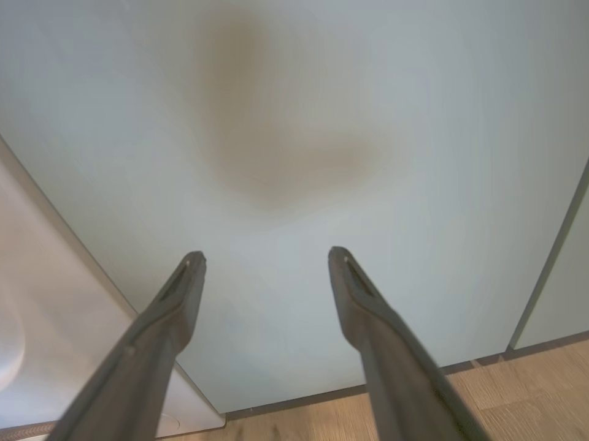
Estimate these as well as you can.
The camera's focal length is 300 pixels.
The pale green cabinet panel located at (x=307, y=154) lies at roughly 8.2in from the camera.
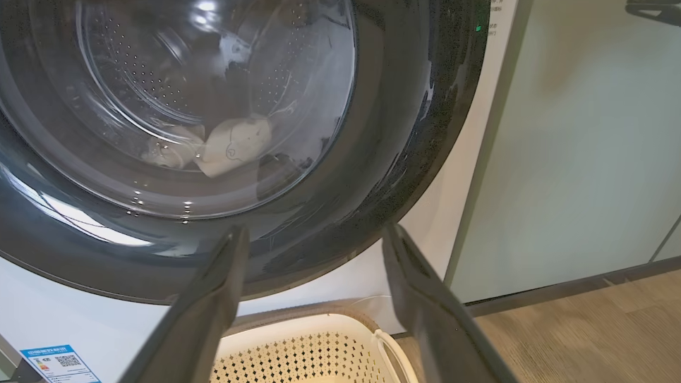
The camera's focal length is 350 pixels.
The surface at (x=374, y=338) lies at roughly 17.9in from the camera.
